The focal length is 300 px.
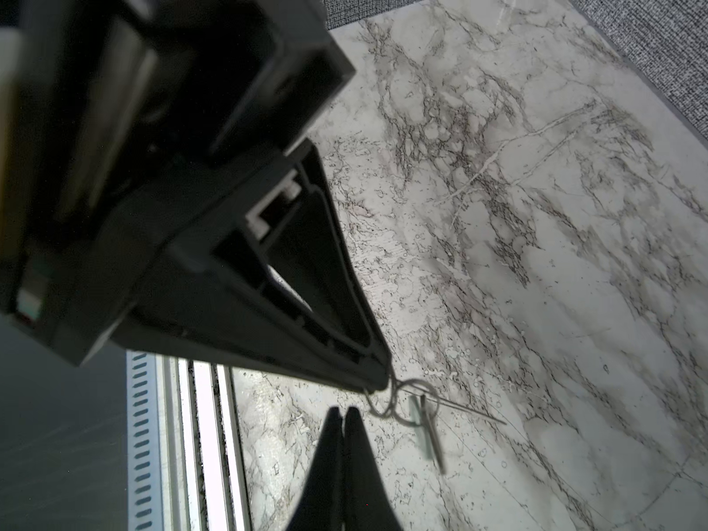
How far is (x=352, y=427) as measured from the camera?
0.083m

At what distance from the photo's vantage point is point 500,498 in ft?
1.034

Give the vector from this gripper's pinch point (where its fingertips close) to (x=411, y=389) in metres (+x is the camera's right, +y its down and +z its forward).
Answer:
(0.070, 0.088, 0.257)

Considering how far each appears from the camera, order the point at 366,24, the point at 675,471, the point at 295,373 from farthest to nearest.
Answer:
the point at 366,24 > the point at 675,471 > the point at 295,373

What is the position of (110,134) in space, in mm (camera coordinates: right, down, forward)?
(-36, -18, 42)

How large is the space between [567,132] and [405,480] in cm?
49.7

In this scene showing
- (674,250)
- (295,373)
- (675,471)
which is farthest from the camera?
(674,250)

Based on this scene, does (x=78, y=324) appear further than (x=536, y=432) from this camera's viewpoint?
No

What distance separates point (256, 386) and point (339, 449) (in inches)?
12.91

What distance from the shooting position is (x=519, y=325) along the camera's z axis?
36.7 centimetres

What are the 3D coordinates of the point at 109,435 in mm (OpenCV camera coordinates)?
(-299, 194, 359)

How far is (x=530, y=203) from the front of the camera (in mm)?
416

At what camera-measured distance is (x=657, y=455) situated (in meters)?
0.318

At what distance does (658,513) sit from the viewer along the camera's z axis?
30.3 cm

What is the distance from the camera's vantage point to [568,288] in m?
0.377

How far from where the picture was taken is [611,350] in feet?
1.151

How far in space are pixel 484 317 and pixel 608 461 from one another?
171 millimetres

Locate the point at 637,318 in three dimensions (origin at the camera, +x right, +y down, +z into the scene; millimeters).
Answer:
(331, 57, 360)

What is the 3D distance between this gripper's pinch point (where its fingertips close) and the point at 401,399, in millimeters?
278

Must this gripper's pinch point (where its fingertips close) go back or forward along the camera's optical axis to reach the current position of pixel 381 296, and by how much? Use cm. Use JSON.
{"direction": "forward", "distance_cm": 29.4}

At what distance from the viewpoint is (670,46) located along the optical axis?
45.5cm

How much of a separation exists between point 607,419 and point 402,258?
0.895 feet

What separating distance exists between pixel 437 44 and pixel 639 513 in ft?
2.137

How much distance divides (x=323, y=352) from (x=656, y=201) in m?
0.531

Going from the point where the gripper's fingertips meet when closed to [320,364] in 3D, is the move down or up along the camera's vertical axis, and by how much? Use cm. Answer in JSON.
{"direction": "up", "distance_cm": 2.1}

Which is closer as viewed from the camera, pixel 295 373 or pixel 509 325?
pixel 295 373

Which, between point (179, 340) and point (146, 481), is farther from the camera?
point (146, 481)
